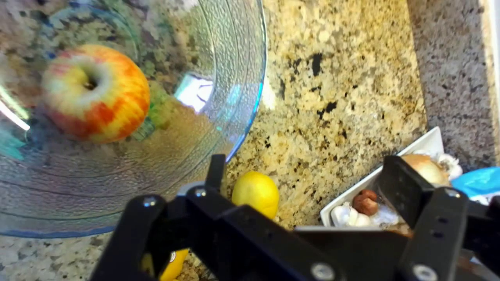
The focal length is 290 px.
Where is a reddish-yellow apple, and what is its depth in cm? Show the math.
Position in the image: (95, 93)
Endpoints: (95, 44), (95, 142)
Apparent span = 142 − 44 = 98 px
True span ≈ 8.0 cm
Depth = focal length × true span ÷ apparent span = 290 × 8.0 ÷ 98 = 23.7 cm
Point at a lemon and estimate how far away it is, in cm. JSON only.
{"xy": [256, 193], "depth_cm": 33.3}
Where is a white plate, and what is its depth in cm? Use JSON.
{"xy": [433, 142], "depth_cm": 50.0}
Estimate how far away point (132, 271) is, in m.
0.08
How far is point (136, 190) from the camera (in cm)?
26.1
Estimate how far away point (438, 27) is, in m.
0.43
